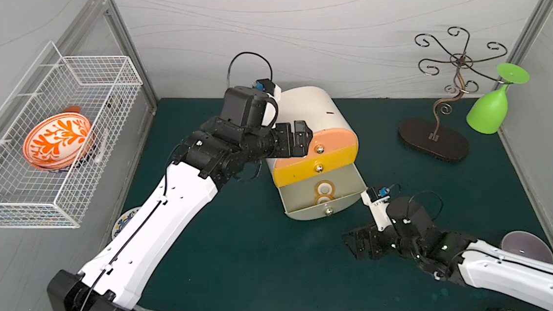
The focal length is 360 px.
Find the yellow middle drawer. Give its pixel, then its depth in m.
(287, 174), 0.896 m
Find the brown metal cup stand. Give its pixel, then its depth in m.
(435, 139), 1.114 m
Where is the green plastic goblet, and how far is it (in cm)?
(487, 116), 88.8 cm
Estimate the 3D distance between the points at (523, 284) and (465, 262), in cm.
8.8
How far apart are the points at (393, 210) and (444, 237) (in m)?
0.101
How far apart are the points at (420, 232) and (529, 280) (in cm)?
17.9
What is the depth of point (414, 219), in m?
0.637
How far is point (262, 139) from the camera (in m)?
0.618
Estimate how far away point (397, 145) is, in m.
1.145
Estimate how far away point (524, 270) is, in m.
0.522
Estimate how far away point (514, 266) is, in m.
0.537
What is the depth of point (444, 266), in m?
0.613
